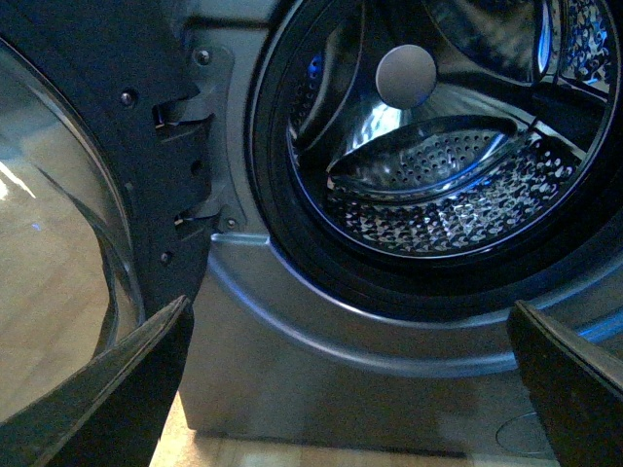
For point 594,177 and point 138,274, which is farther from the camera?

Point 594,177 is more distant.

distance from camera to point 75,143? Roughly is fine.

It's roughly 21 cm from the lens.

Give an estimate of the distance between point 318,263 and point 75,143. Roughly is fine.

Roughly 25 cm in a straight line.

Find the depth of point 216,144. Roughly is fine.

It's roughly 33 cm from the lens.

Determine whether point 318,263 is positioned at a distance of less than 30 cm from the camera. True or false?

false

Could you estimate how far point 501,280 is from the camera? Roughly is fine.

About 41 cm.

